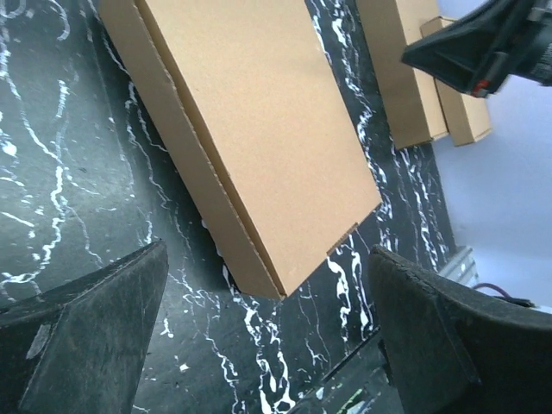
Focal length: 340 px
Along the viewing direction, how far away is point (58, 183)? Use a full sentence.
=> In this image, the depth of point (58, 183) is roughly 22.5cm.
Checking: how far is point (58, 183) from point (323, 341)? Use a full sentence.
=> From point (58, 183) to point (323, 341) it is 30.2cm.
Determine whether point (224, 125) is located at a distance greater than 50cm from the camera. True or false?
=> False
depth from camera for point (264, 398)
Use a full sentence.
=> Measured from the camera, point (264, 398) is 31.4cm away.
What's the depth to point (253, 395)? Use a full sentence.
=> The camera is separated from point (253, 395) by 30.6cm.
